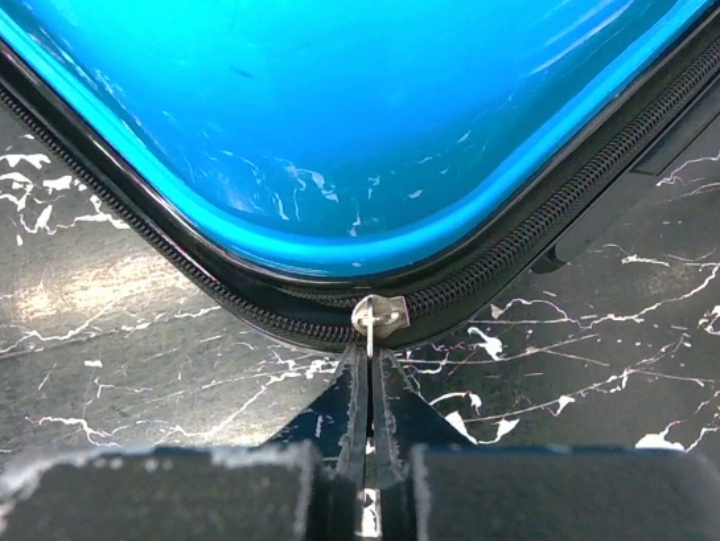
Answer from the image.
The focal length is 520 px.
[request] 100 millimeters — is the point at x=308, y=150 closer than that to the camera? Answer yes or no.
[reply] no
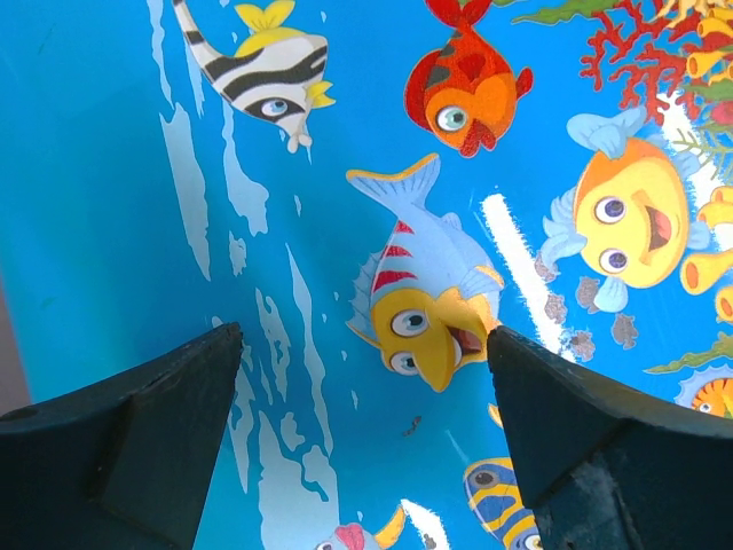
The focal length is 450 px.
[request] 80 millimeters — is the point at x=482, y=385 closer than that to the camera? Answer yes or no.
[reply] no
